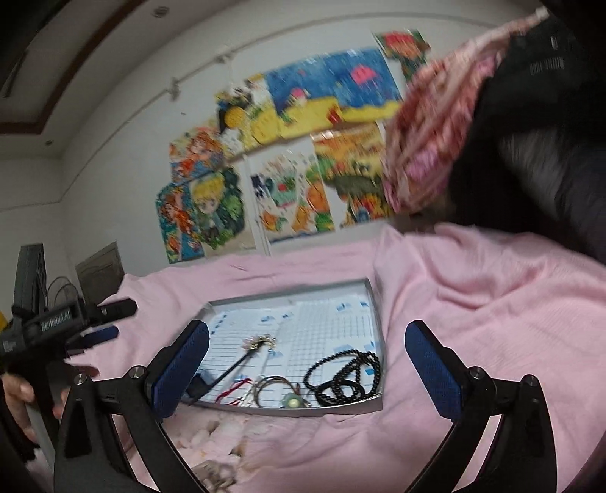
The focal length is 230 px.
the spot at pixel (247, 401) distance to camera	255 millimeters
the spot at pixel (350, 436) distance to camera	158 millimeters
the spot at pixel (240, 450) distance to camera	175 millimeters
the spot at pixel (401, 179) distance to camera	557 millimeters
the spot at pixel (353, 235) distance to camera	846 millimeters
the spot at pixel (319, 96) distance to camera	754 millimeters
